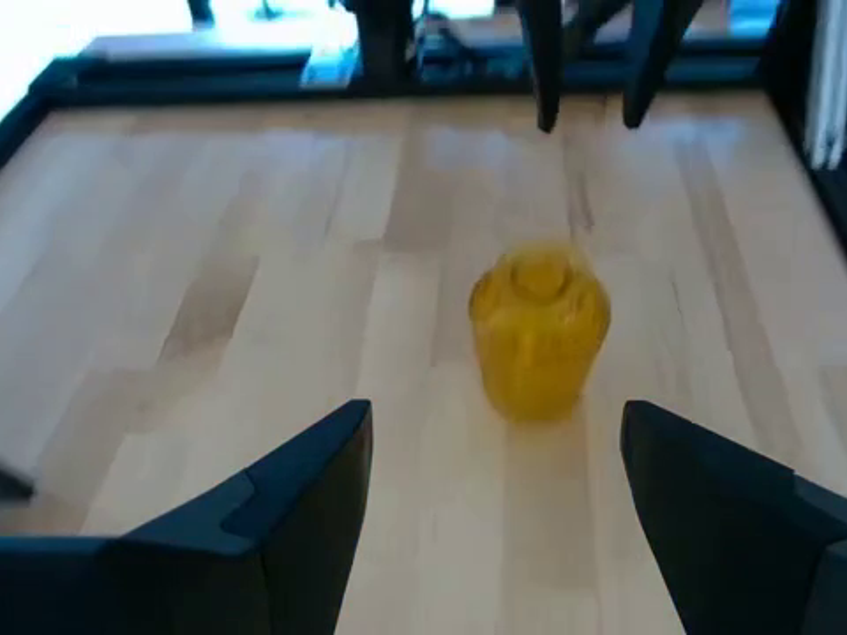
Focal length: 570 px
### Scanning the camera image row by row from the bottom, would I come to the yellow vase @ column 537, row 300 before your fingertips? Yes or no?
No.

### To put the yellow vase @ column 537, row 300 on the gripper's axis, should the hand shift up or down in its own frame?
Down.

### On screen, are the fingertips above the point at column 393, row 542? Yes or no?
Yes.

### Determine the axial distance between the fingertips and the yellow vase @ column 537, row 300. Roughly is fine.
0.17 m.

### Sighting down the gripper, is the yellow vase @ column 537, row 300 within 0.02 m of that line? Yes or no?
No.

